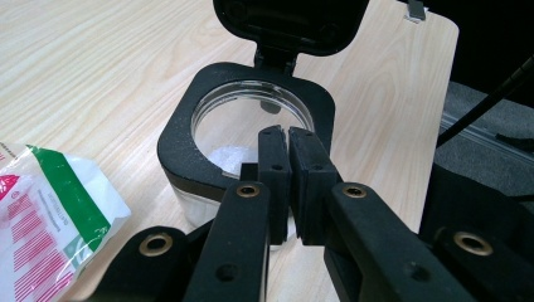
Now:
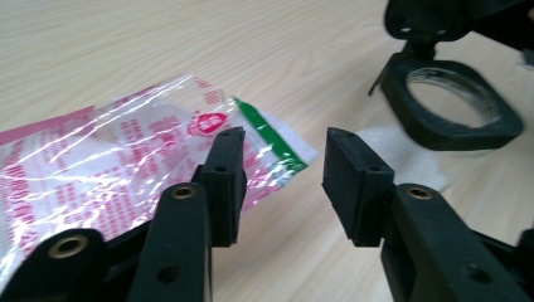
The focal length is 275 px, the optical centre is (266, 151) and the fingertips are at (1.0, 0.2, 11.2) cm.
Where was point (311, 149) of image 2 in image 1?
[124, 206]
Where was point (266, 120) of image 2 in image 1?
[74, 171]
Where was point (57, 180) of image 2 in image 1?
out of view
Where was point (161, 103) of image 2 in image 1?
out of view
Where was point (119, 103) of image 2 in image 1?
out of view
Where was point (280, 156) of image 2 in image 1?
[83, 225]
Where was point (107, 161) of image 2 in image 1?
out of view
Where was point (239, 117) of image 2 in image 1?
[37, 175]
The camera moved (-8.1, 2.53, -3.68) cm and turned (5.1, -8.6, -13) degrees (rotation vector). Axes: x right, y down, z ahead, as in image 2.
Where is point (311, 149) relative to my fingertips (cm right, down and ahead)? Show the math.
Same point in image 1: (124, 206)
Lens distortion: small
With the camera's turn undone = (124, 206) rotated by (-5.1, 8.6, 13) degrees = (160, 200)
Disparity in x = 160 - 311 = -151 px
Pixels from centre = 160 - 266 = -106 px
Depth = (focal length × move right - pixels from centre × move ahead) / disparity = (275 × (-8.1) - (-106) × (-3.68)) / (-151) = (-2227.5 - 390.08) / (-151) = -2617.58 / (-151) = 17.3 cm
Right of the camera = (x - centre x) × depth / focal length = (311 - 266) × 17.3 / 275 = 2.8 cm
Down from the camera = (y - centre y) × depth / focal length = (149 - 151) × 17.3 / 275 = -0.1 cm
Offset = (right, down, depth) - fingertips = (2.8, -0.1, 17.3) - (1.0, 0.2, 11.2) = (1.8, -0.3, 6.1) cm
Between the fingers? no
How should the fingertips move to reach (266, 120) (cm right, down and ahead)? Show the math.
Same point in image 1: (74, 171)
Lens distortion: small
With the camera's turn undone = (74, 171) rotated by (-5.1, 8.6, 13) degrees = (127, 157)
Disparity in x = 127 - 266 = -139 px
Pixels from centre = 127 - 266 = -139 px
Depth = (focal length × move right - pixels from centre × move ahead) / disparity = (275 × (-8.1) - (-139) × (-3.68)) / (-139) = (-2227.5 - 511.52) / (-139) = -2739.02 / (-139) = 19.7 cm
Right of the camera = (x - centre x) × depth / focal length = (266 - 266) × 19.7 / 275 = 0.0 cm
Down from the camera = (y - centre y) × depth / focal length = (120 - 151) × 19.7 / 275 = -2.2 cm
Offset = (right, down, depth) - fingertips = (0.0, -2.2, 19.7) - (1.0, 0.2, 11.2) = (-1.0, -2.4, 8.5) cm
Between the fingers? no
